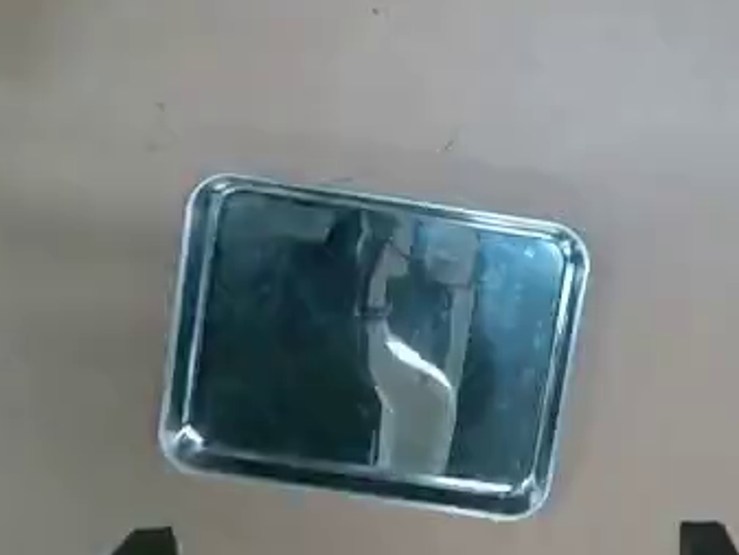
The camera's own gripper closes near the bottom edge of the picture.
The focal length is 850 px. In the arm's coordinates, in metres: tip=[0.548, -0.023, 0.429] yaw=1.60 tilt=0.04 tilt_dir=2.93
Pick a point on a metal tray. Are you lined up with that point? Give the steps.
Metal tray: at (371, 343)
Where the gripper would land: (466, 267)
Error right in the picture ~ -0.065 m
Error up in the picture ~ -0.051 m
Picture right, in the arm's axes = (cos(yaw), sin(yaw)) = (cos(1.60), sin(1.60)) = (-0.029, 1.000)
Picture up, in the arm's axes = (-sin(yaw), cos(yaw)) = (-1.000, -0.029)
Move = error right * picture right + error up * picture up = -0.065 * (-0.029, 1.000) + (-0.051) * (-1.000, -0.029) = (0.053, -0.064) m
New position = tip + move = (0.548, -0.023) + (0.053, -0.064) = (0.601, -0.087) m
Distance to move = sqrt(0.053**2 + (-0.064)**2) = 0.083 m
Lined up (within 0.02 m)? 0.083 >= 0.02, so no
